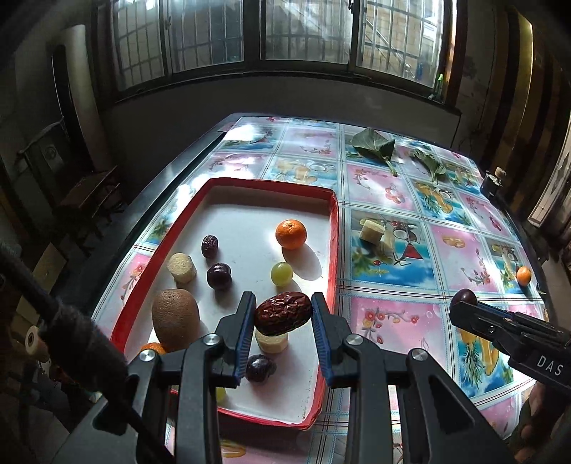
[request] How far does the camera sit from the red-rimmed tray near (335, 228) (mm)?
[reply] 263 millimeters
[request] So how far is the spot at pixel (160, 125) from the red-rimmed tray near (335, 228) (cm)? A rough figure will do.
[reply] 158 centimeters
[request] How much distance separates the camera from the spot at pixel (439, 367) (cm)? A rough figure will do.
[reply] 6 centimeters
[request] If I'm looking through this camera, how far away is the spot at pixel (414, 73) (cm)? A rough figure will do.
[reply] 97 centimeters
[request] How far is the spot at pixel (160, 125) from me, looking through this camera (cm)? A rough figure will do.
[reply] 124 centimeters
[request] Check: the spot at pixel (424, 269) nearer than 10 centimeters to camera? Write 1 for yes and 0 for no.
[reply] 0
